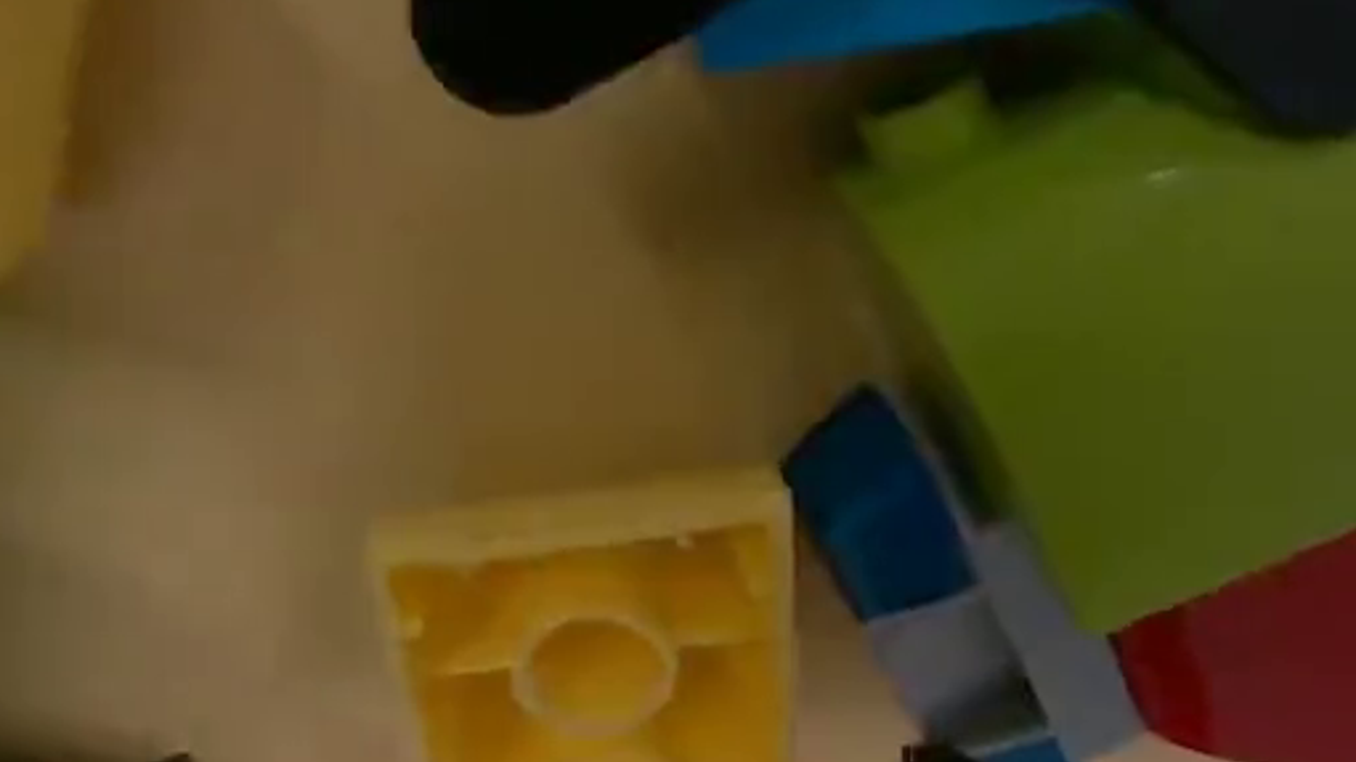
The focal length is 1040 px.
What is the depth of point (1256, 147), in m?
0.068
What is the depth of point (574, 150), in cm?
9.0
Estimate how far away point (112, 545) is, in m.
0.108
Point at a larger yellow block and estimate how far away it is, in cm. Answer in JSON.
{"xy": [590, 641], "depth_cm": 9.3}
